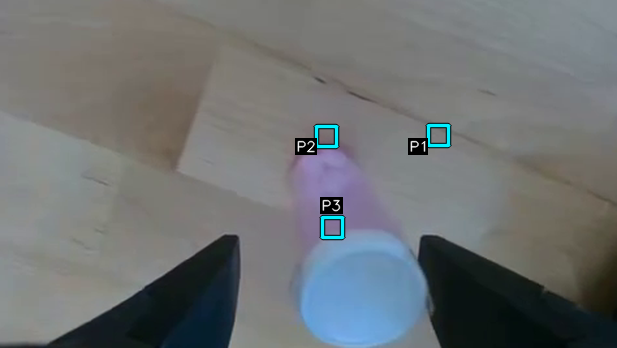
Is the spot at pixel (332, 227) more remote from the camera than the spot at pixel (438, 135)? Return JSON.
{"answer": false}
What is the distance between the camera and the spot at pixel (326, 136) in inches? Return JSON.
{"answer_in": 5.4}
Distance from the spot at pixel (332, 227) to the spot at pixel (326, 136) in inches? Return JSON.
{"answer_in": 2.0}
